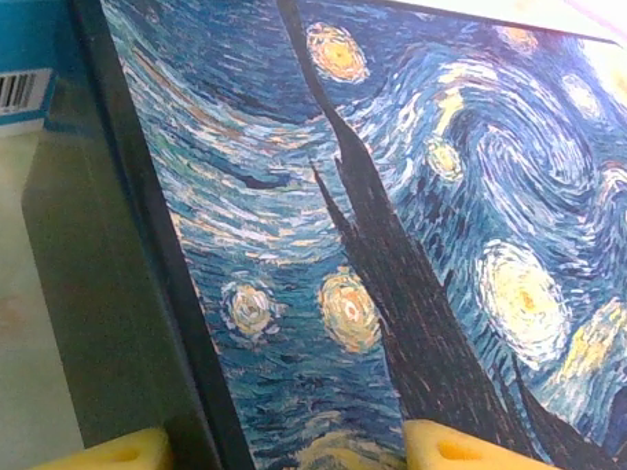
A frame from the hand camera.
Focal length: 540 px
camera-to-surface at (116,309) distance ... 0.10m
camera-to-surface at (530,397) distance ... 0.12m
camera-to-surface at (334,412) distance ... 0.09m
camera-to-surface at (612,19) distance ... 0.55m
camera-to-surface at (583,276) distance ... 0.15m
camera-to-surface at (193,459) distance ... 0.08m
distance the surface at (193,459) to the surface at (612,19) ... 0.61m
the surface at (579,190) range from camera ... 0.17m
